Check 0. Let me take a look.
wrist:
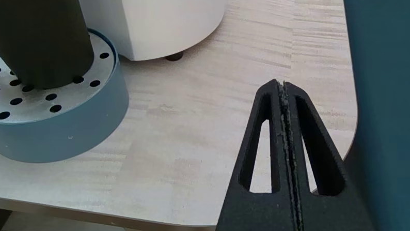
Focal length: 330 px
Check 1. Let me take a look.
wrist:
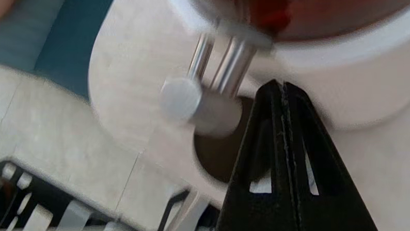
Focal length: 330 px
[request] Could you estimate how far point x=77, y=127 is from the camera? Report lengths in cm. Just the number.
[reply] 164.2
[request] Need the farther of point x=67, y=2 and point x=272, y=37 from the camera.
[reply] point x=67, y=2
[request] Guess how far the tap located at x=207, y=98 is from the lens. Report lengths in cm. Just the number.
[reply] 16.1
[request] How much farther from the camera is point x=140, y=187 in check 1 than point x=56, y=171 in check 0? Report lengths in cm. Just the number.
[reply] 112.3
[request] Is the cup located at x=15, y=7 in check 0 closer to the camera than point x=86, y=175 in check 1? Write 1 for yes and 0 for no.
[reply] 1
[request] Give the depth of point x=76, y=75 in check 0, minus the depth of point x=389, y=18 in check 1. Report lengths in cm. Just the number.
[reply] 12.9
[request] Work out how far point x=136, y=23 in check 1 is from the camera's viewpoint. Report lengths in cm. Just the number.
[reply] 54.9
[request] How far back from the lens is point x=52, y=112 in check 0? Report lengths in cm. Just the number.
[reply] 24.9
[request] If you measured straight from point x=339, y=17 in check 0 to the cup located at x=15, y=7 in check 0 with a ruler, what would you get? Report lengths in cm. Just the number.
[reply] 34.1
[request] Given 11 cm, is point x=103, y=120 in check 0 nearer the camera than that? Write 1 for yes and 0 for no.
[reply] 0
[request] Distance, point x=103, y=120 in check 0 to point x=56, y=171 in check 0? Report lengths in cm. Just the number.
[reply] 5.2
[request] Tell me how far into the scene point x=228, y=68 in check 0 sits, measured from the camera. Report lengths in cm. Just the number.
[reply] 34.0
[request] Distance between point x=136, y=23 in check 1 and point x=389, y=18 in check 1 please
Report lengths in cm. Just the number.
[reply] 46.5
